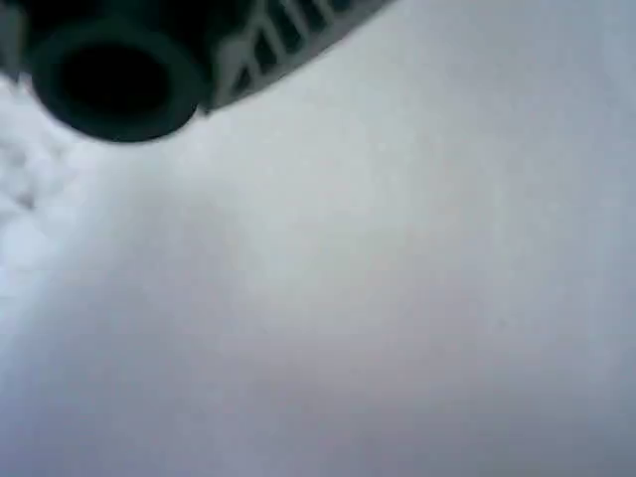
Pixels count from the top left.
A string stretched from the surface at [24, 240] to the surface at [21, 214] would measure 1.2 centimeters.
In this image, the depth of the surface at [21, 214] is roughly 17.9 centimeters.
In camera coordinates, the surface at [24, 240] has a depth of 18.4 centimeters.
